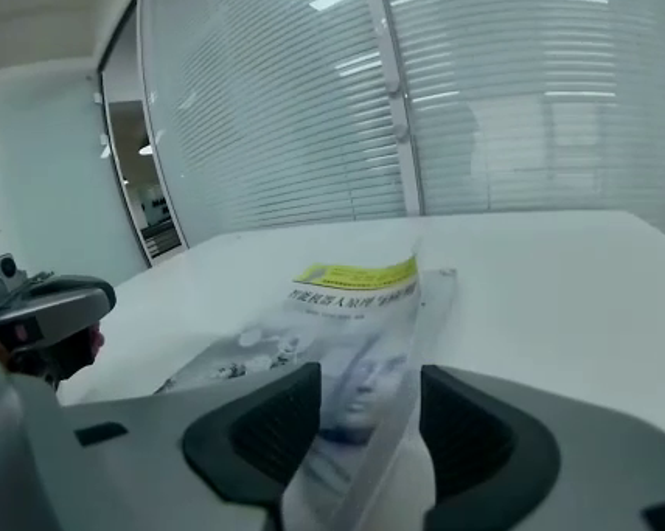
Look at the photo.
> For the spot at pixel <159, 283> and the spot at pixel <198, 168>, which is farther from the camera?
spot at pixel <198, 168>
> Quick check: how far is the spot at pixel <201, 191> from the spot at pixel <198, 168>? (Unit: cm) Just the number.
9.2
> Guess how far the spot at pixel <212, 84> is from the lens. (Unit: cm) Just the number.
62.6
